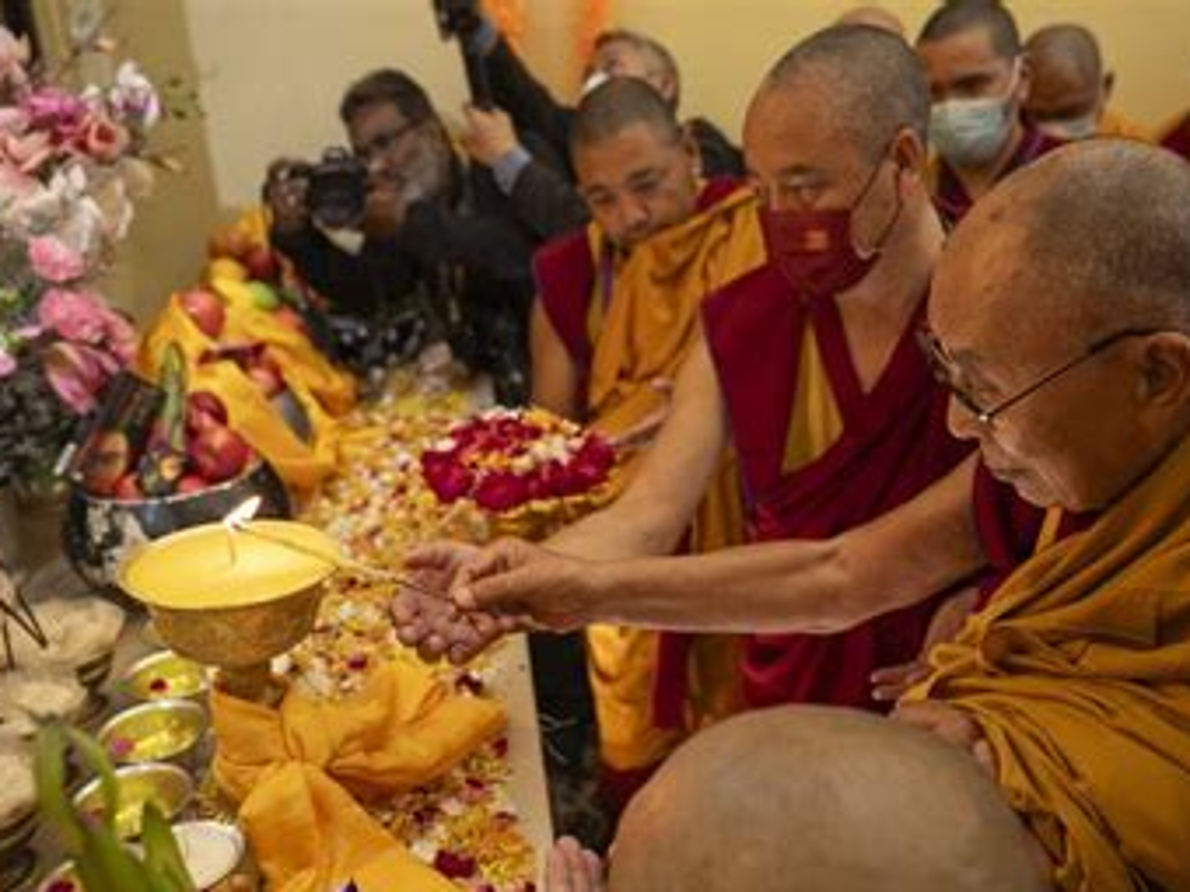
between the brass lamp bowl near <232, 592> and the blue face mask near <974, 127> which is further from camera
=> the blue face mask
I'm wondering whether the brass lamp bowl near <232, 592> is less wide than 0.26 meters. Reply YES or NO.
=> YES
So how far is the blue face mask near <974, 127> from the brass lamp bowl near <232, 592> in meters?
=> 1.55 meters
